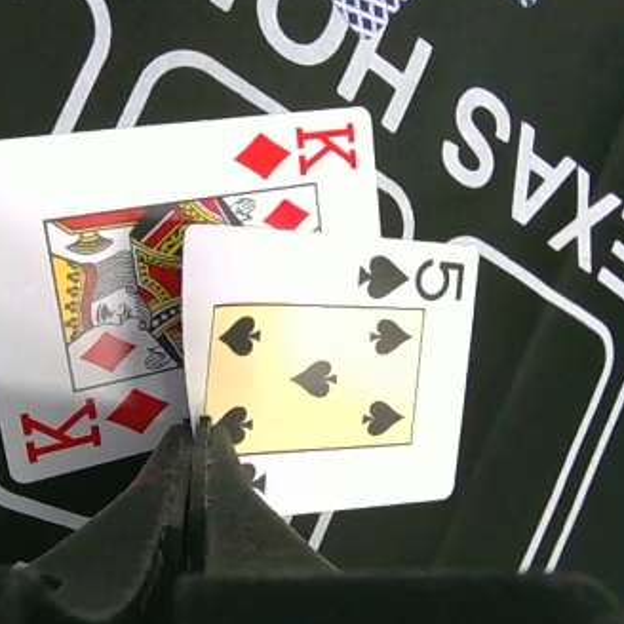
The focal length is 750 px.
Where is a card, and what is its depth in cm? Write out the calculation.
Pixel: (326, 343)
Opposite edges: (313, 511), (332, 237)
Apparent size = √((332 - 313)² + (511 - 237)²) = 275 px
Actual size ≈ 6.0 cm
Depth = focal length · actual size / apparent size = 750 · 6.0 / 275 = 16.4 cm
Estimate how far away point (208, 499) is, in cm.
10.4
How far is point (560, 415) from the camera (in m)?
0.200
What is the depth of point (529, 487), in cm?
19.9
